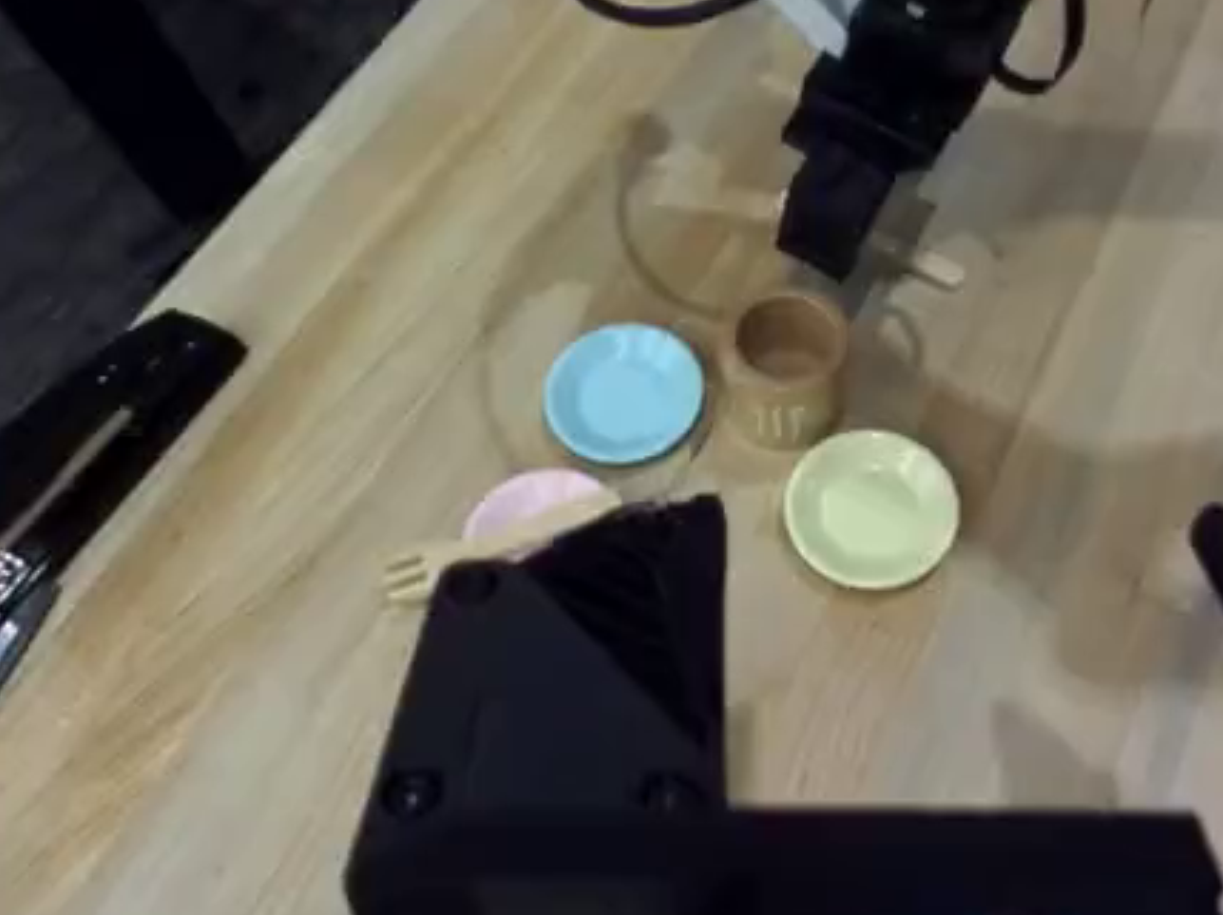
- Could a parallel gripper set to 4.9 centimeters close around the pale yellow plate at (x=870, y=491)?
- No.
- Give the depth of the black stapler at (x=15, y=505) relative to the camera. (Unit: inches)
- 18.5 inches.
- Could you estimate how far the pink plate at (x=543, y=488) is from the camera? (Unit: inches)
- 19.4 inches.
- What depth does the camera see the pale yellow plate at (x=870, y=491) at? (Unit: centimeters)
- 48.9 centimeters.
